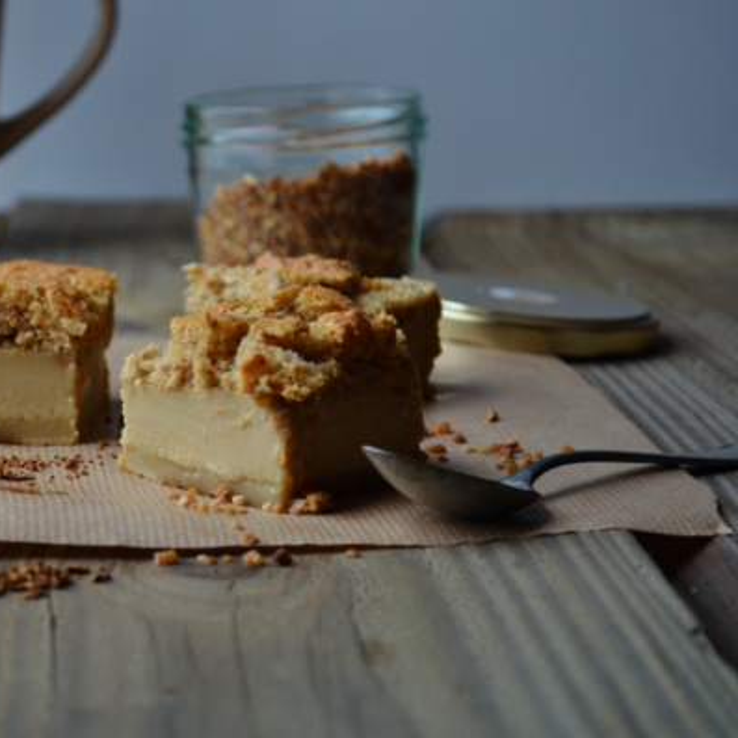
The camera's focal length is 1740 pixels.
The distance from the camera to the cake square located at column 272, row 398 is 41.7 centimetres.
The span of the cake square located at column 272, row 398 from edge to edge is 5.2 centimetres.
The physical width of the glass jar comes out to 8.1 centimetres.
